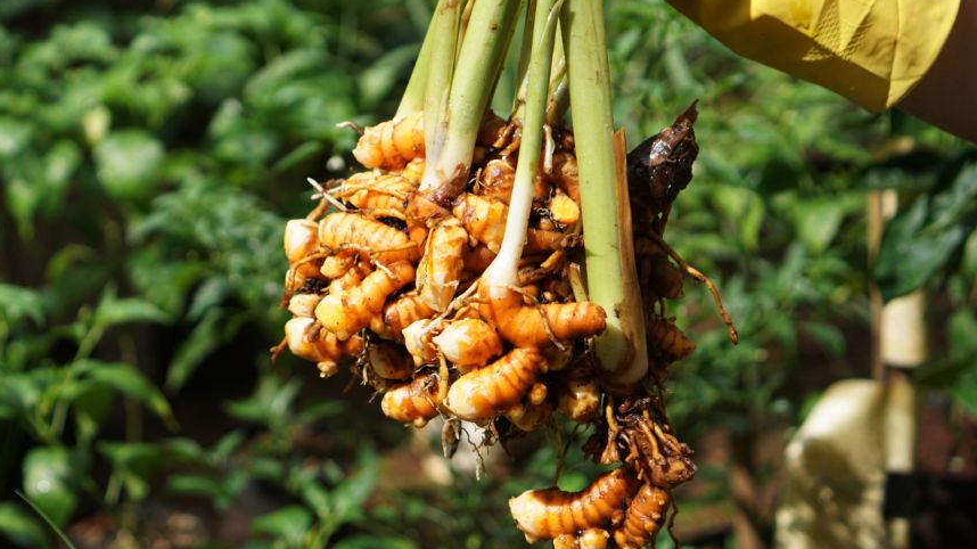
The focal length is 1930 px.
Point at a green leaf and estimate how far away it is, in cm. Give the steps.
Location: (124, 384)
Edges: (80, 361), (173, 416)
Size in the image = sqrt((173 - 80)**2 + (416 - 361)**2) = 108 px
Physical size ~ 8.2 cm
Depth = focal length * physical size / size in the image = 1930 * 8.2 / 108 = 146.5 cm
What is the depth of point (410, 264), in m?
0.860
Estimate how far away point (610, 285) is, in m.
0.834
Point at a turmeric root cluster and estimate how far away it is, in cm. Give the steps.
Location: (484, 329)
Edges: (344, 178), (684, 477)
Size in the image = sqrt((684 - 344)**2 + (477 - 178)**2) = 453 px
Physical size ~ 20.1 cm
Depth = focal length * physical size / size in the image = 1930 * 20.1 / 453 = 85.6 cm
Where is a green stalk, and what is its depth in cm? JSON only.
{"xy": [601, 160], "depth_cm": 83.9}
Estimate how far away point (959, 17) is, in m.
0.976
